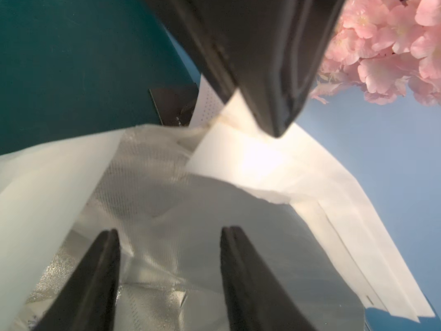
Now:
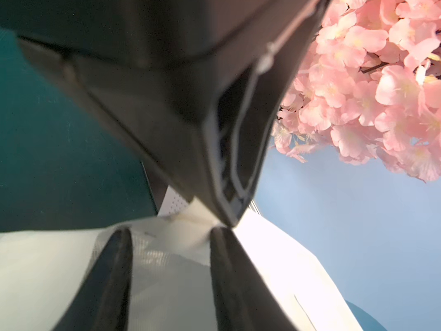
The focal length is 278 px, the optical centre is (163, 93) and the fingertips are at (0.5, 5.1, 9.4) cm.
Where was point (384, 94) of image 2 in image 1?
[425, 13]
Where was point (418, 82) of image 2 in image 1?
out of view
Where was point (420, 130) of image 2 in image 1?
out of view
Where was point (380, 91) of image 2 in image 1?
[421, 10]
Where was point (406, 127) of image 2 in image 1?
out of view
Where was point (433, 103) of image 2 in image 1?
out of view
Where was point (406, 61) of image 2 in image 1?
out of view
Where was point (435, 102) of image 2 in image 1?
out of view
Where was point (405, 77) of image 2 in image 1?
out of view
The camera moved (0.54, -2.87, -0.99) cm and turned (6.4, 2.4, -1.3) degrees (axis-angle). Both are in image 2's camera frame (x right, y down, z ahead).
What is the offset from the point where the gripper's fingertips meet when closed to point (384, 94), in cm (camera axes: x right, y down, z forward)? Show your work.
Match in image 1: (425, 13)
Lens distortion: small, but non-square pixels can throw off triangulation
Depth by eye ≈ 23.7 cm
Right of the camera = (x − centre x) × depth ÷ focal length = (384 − 163) × 23.7 ÷ 278 = 18.8 cm
Down from the camera = (y − centre y) × depth ÷ focal length = (94 − 93) × 23.7 ÷ 278 = 0.1 cm
Offset = (right, down, depth) − fingertips = (18.8, 0.1, 23.7) − (0.5, 5.1, 9.4) = (18.3, -5.0, 14.3) cm
If I closed now, would that point be between the fingertips? no
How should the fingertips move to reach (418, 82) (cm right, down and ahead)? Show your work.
Match in image 1: out of view, so can't triangulate
Depth by eye ≈ 21.7 cm
Right of the camera ≈ 19.9 cm
Down from the camera ≈ -0.7 cm
Offset = (right, down, depth) − fingertips = (19.9, -0.7, 21.7) − (0.5, 5.1, 9.4) = (19.4, -5.8, 12.3) cm
If I closed now, would that point be between the fingertips? no
